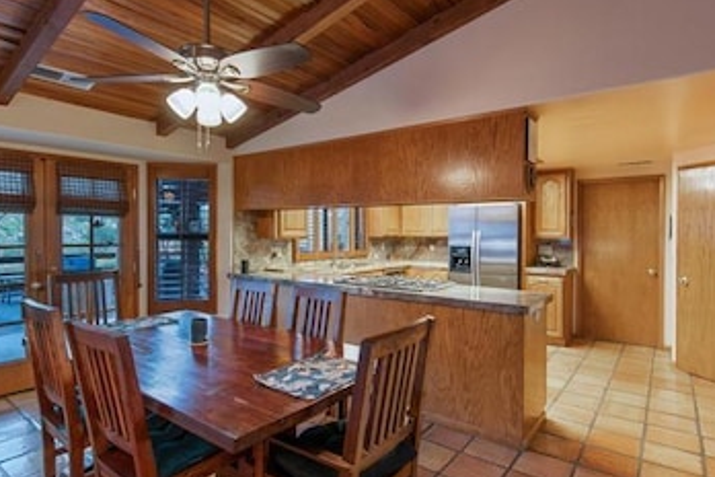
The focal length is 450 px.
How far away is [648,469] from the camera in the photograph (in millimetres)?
2526

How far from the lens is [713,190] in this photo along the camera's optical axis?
383 centimetres

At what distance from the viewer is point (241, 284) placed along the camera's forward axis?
3.17 m

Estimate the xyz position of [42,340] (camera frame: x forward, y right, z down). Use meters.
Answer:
(2.01, -1.44, 0.46)

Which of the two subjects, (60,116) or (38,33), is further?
(60,116)

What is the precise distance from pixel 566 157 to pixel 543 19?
1996mm

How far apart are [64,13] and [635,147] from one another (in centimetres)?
432

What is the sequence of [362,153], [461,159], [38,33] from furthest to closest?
[362,153], [461,159], [38,33]

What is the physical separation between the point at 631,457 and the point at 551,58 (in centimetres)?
242

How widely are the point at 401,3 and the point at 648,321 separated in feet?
14.5

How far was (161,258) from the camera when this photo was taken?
4.46 m

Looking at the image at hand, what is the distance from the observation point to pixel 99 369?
1615 millimetres

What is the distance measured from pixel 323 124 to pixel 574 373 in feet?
10.6

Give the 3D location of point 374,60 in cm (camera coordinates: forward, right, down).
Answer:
(349, 13, -139)

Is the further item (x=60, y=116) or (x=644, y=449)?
(x=60, y=116)

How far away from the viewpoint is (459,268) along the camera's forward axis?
4.95 m

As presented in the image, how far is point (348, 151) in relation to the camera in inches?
153

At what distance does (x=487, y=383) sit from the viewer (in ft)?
9.54

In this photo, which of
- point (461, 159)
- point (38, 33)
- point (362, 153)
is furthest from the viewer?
point (362, 153)

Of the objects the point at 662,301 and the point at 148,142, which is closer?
the point at 148,142

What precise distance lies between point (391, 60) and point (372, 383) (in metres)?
2.72

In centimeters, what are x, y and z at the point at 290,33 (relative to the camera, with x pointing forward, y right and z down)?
(289, -44, -133)

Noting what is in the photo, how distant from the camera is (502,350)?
2861mm
